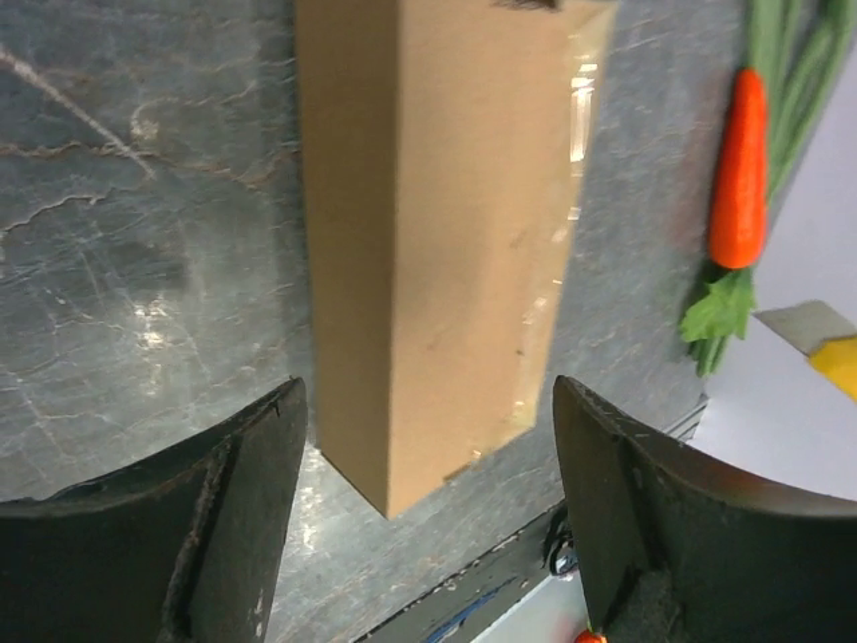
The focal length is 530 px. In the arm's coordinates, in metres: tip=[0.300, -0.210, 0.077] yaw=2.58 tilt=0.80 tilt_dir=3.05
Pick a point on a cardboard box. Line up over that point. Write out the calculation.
Cardboard box: at (447, 107)
Where the gripper would land: (360, 345)
Offset right in the image ≈ 0.025 m
Offset up in the image ≈ 0.070 m
Image right, in the arm's axes = (cos(yaw), sin(yaw)) = (cos(2.58), sin(2.58)) = (-0.846, 0.533)
Image up, in the arm's axes = (-sin(yaw), cos(yaw)) = (-0.533, -0.846)
Move = offset right × image right + offset up × image up = 0.025 × (-0.846, 0.533) + 0.070 × (-0.533, -0.846) = (-0.058, -0.046) m
Target = tip + move = (0.300, -0.210) + (-0.058, -0.046) = (0.242, -0.256) m
Length of the move = √((-0.058)² + (-0.046)²) = 0.074 m
Lined up to begin with (within 0.02 m)? 0.074 ≥ 0.02, so no
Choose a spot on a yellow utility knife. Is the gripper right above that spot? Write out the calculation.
Yellow utility knife: at (810, 327)
Where the gripper would land: (360, 345)
Offset right in the image ≈ 0.101 m
Offset up in the image ≈ 0.009 m
Image right, in the arm's axes = (cos(yaw), sin(yaw)) = (cos(2.58), sin(2.58)) = (-0.846, 0.533)
Image up, in the arm's axes = (-sin(yaw), cos(yaw)) = (-0.533, -0.846)
Move = offset right × image right + offset up × image up = 0.101 × (-0.846, 0.533) + 0.009 × (-0.533, -0.846) = (-0.090, 0.046) m
Target = tip + move = (0.300, -0.210) + (-0.090, 0.046) = (0.210, -0.164) m
Length of the move = √((-0.090)² + 0.046²) = 0.101 m
Lined up (within 0.02 m)? 0.101 ≥ 0.02, so no
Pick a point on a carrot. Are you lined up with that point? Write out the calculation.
Carrot: at (737, 231)
Where the gripper would land: (360, 345)
Offset right in the image ≈ 0.393 m
Offset up in the image ≈ -0.066 m (measured parallel to the ground, though from here the point appears above the landing spot)
Image right, in the arm's axes = (cos(yaw), sin(yaw)) = (cos(2.58), sin(2.58)) = (-0.846, 0.533)
Image up, in the arm's axes = (-sin(yaw), cos(yaw)) = (-0.533, -0.846)
Move = offset right × image right + offset up × image up = 0.393 × (-0.846, 0.533) + (-0.066) × (-0.533, -0.846) = (-0.297, 0.265) m
Target = tip + move = (0.300, -0.210) + (-0.297, 0.265) = (0.003, 0.055) m
Length of the move = √((-0.297)² + 0.265²) = 0.398 m
Lined up (within 0.02 m)? 0.398 ≥ 0.02, so no
